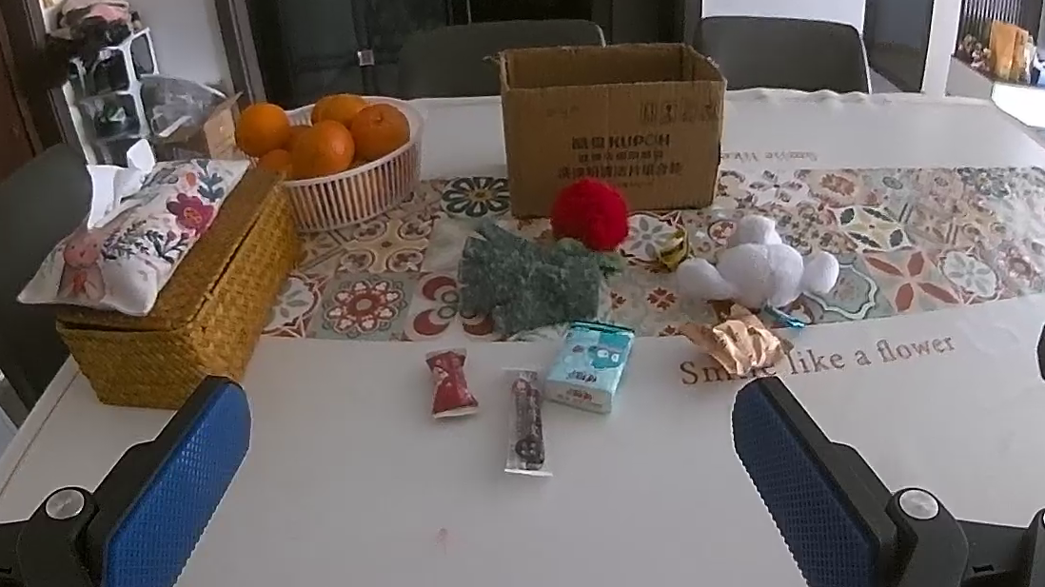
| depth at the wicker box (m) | 0.412 |
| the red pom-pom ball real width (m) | 0.074 |
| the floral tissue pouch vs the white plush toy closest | floral tissue pouch |
